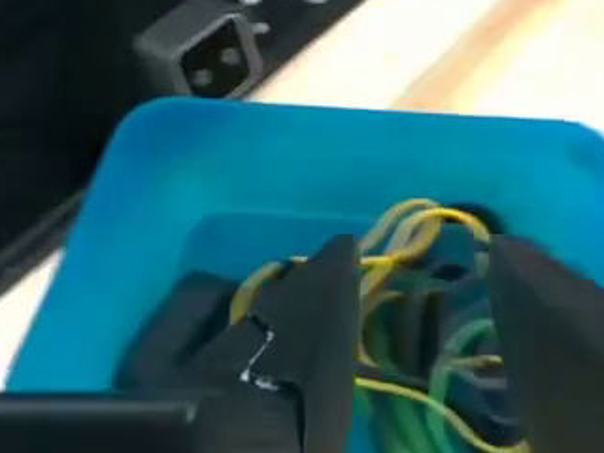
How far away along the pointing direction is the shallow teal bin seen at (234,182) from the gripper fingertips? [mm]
About 154mm

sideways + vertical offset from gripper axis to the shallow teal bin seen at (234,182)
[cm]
Left by 7.4cm / down by 4.7cm

